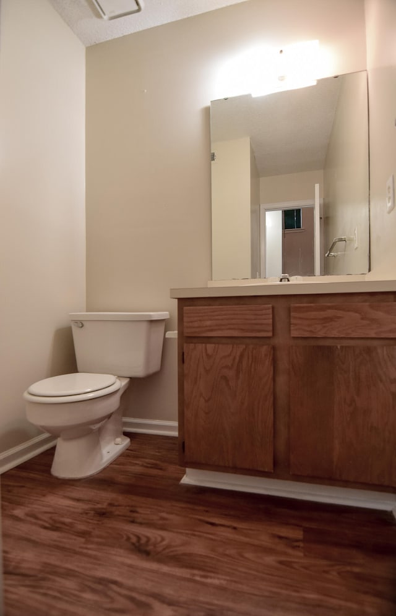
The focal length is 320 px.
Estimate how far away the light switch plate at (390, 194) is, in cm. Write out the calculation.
Opposite edges: (390, 176), (390, 213)
Physical size ≈ 14.1 cm
Apparent size = 213 − 176 = 37 px
Depth = focal length × physical size / apparent size = 320 × 14.1 / 37 = 121.9 cm
